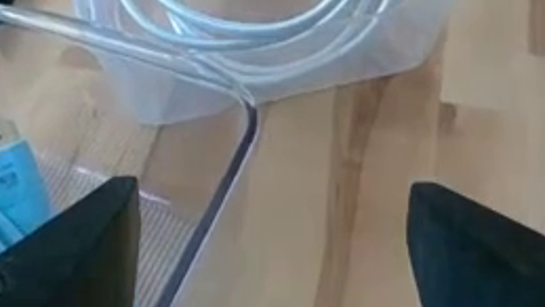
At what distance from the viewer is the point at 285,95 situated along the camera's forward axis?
379mm

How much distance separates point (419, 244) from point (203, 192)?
24.7cm

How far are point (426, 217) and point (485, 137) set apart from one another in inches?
10.78

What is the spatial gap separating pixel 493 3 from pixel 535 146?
0.338 ft

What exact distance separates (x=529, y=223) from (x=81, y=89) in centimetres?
24.6

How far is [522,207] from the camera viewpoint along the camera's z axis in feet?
1.11

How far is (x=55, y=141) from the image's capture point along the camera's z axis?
365mm

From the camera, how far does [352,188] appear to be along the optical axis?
34.6cm

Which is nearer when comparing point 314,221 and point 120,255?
point 120,255

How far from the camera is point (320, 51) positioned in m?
0.37

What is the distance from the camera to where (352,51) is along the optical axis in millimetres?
376

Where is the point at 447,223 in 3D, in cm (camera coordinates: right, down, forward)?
(2.3, 0.9, 9.4)

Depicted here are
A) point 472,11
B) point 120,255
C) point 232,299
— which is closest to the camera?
point 120,255

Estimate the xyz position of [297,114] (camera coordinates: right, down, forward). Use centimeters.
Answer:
(1.3, -2.2, 37.3)

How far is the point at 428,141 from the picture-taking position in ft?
1.18

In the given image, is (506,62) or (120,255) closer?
(120,255)

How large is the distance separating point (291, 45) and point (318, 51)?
0.02 meters

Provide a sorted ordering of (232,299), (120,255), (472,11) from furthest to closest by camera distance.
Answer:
1. (472,11)
2. (232,299)
3. (120,255)

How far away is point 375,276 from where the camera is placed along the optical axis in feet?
1.05

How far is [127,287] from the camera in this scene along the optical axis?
0.325 feet

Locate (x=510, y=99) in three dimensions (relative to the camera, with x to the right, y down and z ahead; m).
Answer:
(0.126, -0.029, 0.374)

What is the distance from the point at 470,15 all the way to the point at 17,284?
38.0cm

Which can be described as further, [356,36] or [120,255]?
[356,36]
